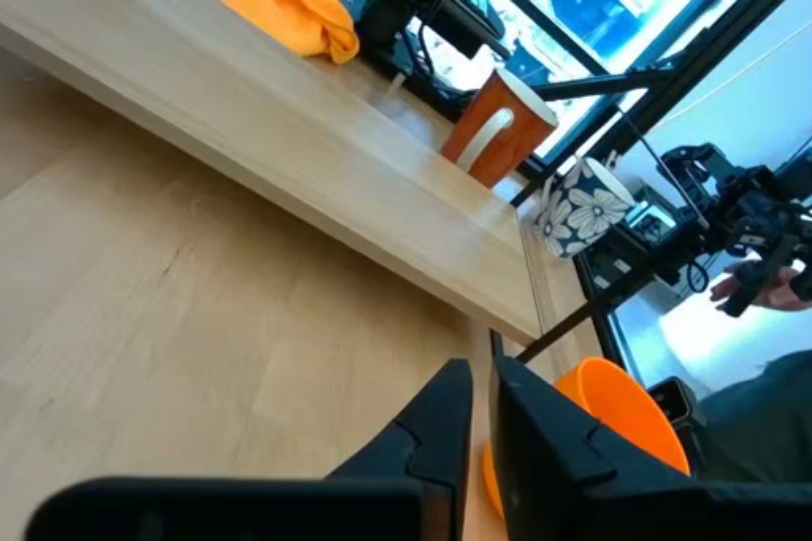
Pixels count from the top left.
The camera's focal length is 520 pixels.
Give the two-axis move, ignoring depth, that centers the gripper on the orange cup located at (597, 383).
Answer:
8.8 centimetres right and 10.4 centimetres down
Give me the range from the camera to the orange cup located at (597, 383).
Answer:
approx. 31.2 centimetres
